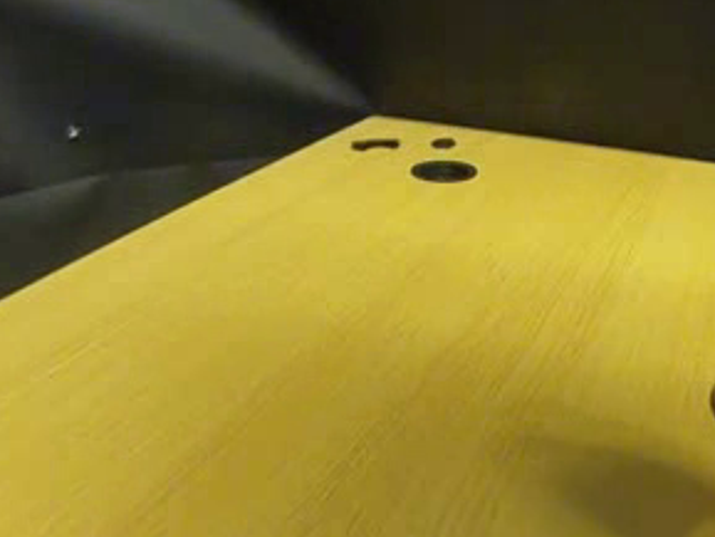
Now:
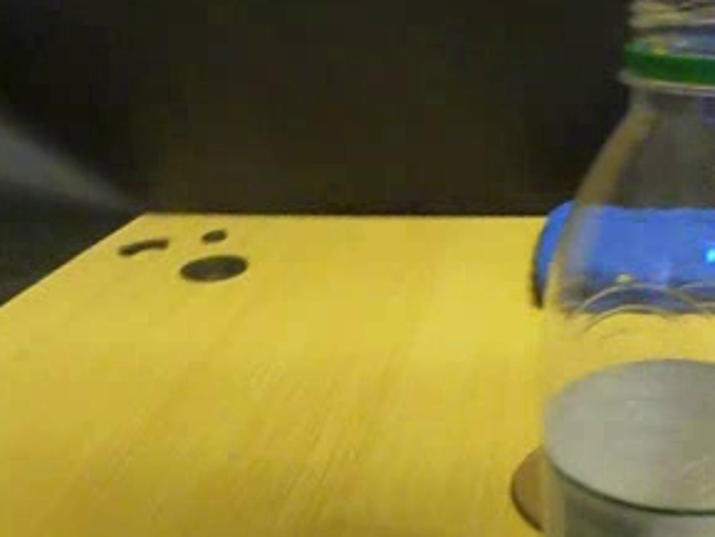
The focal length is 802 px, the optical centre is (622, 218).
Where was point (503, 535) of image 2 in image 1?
[700, 438]
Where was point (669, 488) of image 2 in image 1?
out of view
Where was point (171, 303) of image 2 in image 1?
[401, 197]
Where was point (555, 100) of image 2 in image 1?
out of view
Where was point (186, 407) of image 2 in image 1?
[412, 293]
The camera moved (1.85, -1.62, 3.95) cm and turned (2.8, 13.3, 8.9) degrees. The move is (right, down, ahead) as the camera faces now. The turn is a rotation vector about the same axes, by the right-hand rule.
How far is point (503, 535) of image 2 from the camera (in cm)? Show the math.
In image 1: (700, 438)
Lens distortion: too large to triangulate
Depth ≈ 28.6 cm
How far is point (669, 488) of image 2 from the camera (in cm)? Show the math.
In image 1: out of view, so can't triangulate
Depth ≈ 14.2 cm
